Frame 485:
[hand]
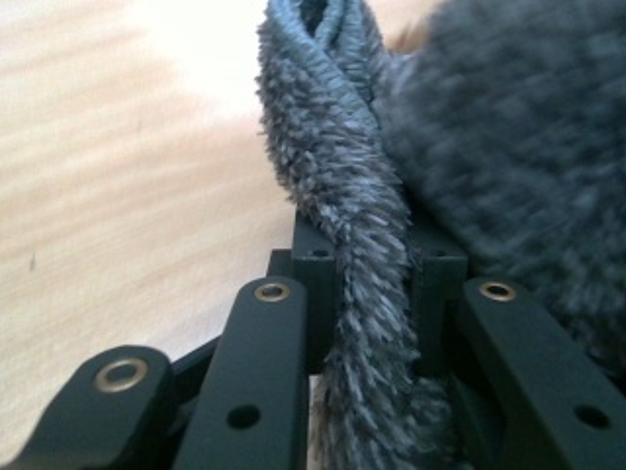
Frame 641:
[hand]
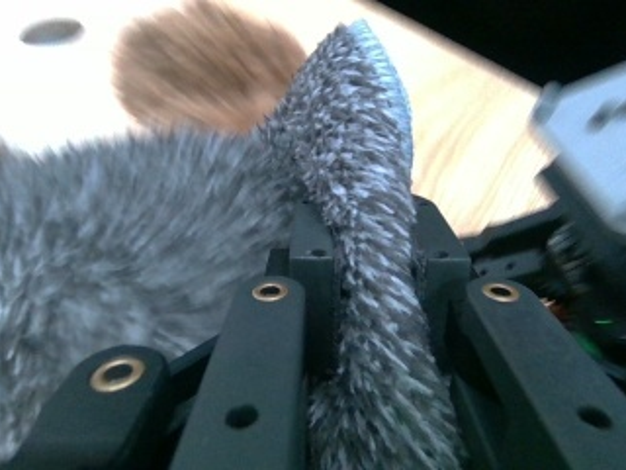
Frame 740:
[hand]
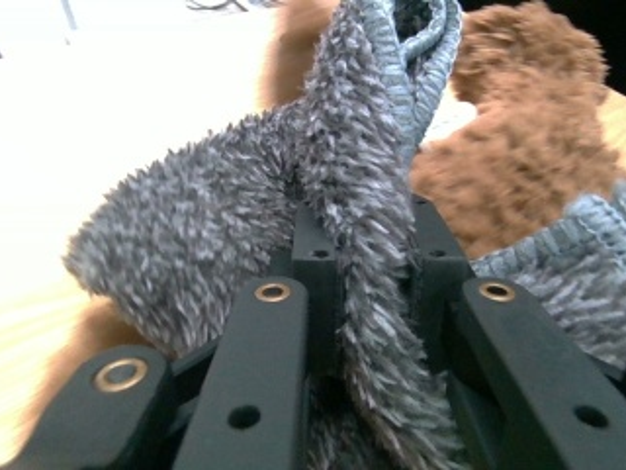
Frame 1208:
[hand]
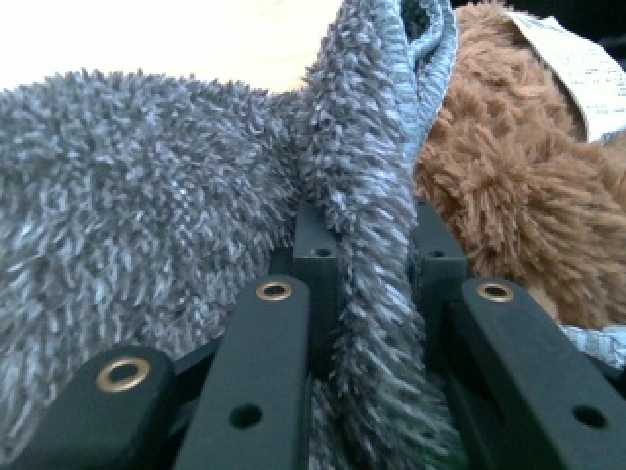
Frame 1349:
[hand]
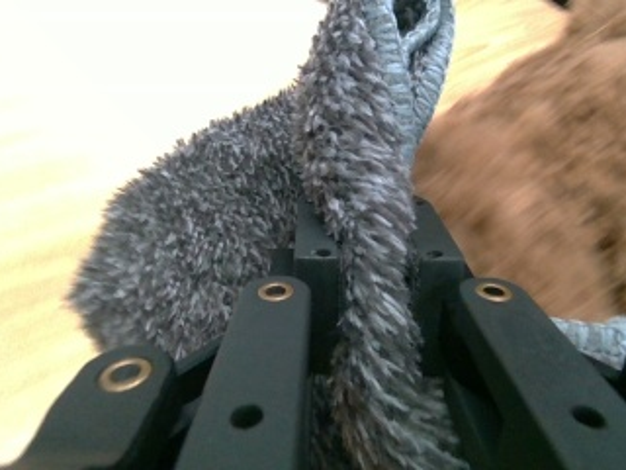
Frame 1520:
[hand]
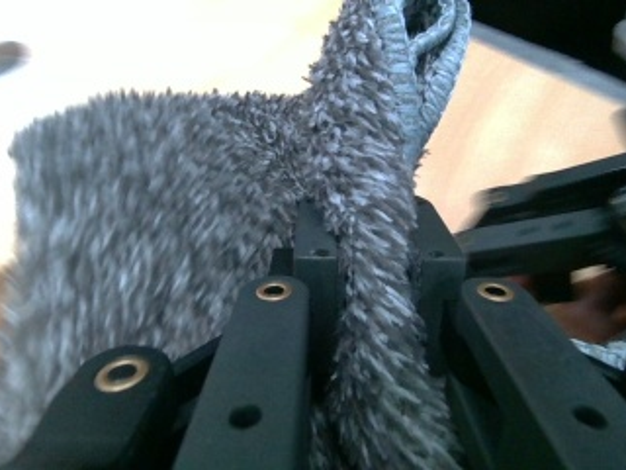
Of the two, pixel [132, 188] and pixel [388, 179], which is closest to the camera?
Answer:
pixel [388, 179]
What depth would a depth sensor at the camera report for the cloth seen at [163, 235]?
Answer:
~12.3 cm
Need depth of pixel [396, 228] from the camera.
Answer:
~8.9 cm
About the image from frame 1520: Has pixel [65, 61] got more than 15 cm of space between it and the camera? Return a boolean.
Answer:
true
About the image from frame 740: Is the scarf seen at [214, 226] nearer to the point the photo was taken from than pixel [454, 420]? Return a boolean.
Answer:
false
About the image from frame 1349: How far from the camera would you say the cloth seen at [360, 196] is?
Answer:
~9.4 cm
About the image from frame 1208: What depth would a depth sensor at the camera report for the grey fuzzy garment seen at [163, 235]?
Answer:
~10.4 cm
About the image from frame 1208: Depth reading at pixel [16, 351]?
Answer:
~9.2 cm
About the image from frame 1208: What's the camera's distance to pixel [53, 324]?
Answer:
~9.3 cm
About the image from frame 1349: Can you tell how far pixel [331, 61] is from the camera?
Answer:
~11.2 cm
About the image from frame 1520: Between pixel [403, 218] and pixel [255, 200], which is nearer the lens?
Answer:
pixel [403, 218]
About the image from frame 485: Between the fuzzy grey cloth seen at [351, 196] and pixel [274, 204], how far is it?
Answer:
~9.6 cm
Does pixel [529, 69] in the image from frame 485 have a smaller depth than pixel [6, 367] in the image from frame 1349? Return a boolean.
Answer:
true
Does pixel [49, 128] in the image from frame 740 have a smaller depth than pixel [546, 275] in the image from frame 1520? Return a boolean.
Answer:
false
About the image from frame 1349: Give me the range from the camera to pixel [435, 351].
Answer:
~8.4 cm
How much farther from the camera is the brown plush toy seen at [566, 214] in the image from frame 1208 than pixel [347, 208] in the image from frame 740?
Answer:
2.4 cm
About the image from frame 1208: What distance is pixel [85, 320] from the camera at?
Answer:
~9.5 cm
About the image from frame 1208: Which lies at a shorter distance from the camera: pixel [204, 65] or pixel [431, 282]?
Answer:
pixel [431, 282]
